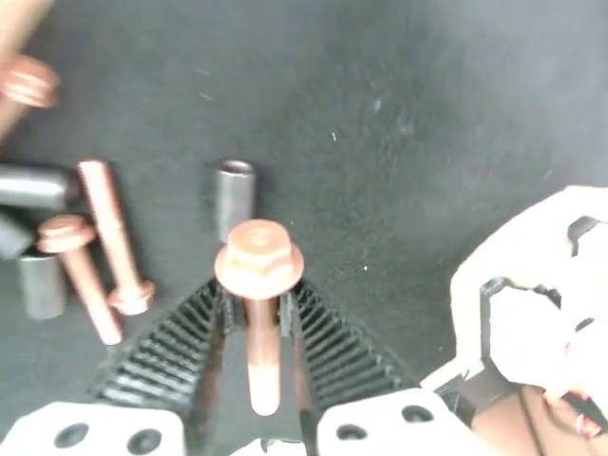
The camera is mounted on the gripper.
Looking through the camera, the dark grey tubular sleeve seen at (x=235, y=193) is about 19 cm away.
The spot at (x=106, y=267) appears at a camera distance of 21 cm.
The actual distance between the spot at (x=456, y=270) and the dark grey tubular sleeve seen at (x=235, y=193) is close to 12 cm.
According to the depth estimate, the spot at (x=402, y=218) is 20 cm from the camera.
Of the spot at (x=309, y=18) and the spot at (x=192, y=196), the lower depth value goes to the spot at (x=309, y=18).
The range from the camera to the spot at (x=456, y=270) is 22 cm.
